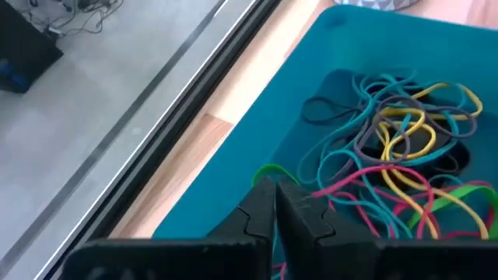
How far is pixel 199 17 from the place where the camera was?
1838 mm

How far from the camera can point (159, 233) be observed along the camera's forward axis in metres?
0.16

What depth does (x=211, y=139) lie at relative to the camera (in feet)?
0.87

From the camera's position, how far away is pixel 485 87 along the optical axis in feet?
0.65

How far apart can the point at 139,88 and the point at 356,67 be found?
1.62 m

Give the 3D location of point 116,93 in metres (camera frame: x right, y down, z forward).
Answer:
(-0.890, -0.327, 1.653)

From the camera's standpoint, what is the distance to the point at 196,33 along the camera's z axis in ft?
5.75

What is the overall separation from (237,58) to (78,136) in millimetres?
1615

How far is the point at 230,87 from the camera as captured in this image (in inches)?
11.58

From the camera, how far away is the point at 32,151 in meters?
1.57

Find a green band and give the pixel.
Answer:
[266,170]

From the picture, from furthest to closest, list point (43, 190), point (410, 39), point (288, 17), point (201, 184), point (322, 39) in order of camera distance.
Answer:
point (43, 190) > point (288, 17) > point (322, 39) > point (410, 39) > point (201, 184)

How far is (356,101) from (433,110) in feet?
0.21

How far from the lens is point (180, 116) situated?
27.1 cm

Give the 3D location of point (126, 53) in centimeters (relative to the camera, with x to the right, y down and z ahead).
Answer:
(-91.2, -64.7, 182.9)

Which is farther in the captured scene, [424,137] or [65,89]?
[65,89]

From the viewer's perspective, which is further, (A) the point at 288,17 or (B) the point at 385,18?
(A) the point at 288,17
